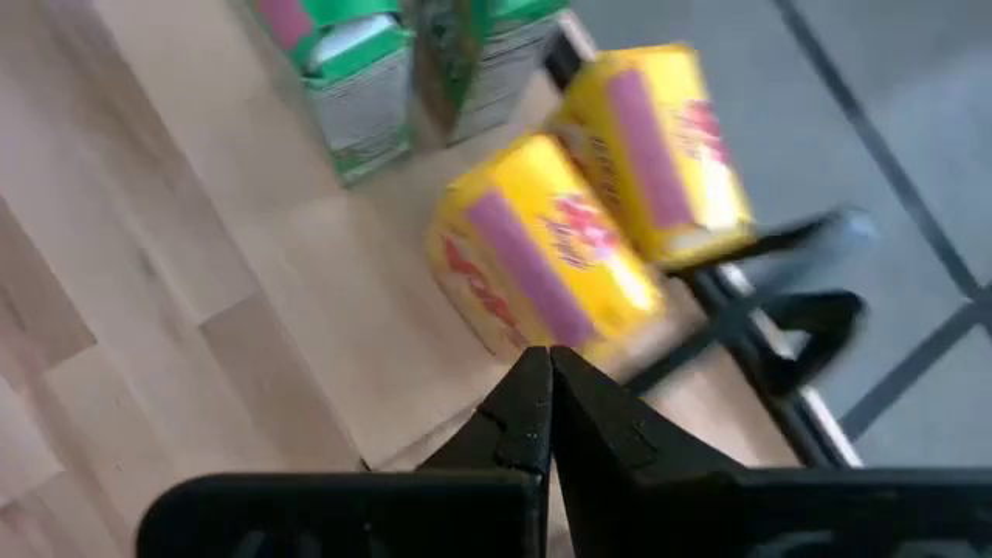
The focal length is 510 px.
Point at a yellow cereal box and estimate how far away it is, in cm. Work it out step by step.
Position in the image: (543, 276)
Edge pixels: (469, 172), (602, 358)
Apparent size = √((602 − 469)² + (358 − 172)²) = 229 px
True size ≈ 7.0 cm
Depth = focal length × true size ÷ apparent size = 510 × 7.0 ÷ 229 = 15.6 cm
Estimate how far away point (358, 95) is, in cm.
17.4
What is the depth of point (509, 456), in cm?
6.1
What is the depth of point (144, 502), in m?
0.266
